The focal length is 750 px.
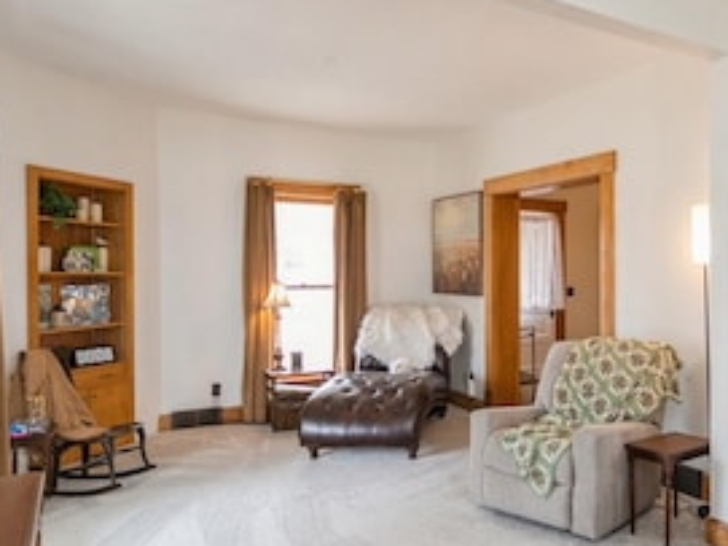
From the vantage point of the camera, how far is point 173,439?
6.45 m

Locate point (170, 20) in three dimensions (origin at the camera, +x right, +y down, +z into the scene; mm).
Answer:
(-1021, -1396, 4257)

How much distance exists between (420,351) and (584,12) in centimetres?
427

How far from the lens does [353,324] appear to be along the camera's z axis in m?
7.08

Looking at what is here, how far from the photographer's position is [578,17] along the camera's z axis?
2.87 m

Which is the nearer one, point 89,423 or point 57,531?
point 57,531

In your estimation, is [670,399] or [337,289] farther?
[337,289]

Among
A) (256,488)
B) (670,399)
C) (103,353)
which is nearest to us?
(670,399)

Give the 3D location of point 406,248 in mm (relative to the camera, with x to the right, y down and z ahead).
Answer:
(464, -260, 7494)

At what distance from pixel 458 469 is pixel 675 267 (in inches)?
77.7

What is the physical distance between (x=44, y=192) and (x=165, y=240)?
108 centimetres

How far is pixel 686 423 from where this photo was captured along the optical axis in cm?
422

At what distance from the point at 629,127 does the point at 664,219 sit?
0.69 meters

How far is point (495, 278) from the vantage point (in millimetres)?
6404

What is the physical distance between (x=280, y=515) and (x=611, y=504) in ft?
5.93

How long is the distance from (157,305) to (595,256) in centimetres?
428

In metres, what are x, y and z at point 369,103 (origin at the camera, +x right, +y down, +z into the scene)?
(0.06, -1.34, 5.91)

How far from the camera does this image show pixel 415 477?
506 centimetres

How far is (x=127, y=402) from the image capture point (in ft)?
21.0

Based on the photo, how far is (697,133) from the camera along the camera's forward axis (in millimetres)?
4019

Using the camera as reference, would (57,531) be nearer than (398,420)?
Yes

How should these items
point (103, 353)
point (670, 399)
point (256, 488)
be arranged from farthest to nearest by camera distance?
point (103, 353)
point (256, 488)
point (670, 399)

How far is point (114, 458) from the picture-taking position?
559 centimetres
